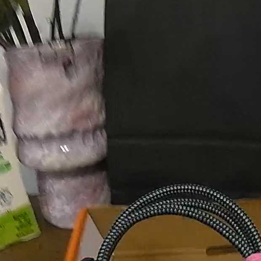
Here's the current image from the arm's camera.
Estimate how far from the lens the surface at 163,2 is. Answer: 29.8 cm
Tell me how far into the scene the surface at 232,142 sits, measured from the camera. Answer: 32.3 cm
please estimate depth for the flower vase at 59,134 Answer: 34.4 cm
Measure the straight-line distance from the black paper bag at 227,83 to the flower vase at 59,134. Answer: 18.7 cm
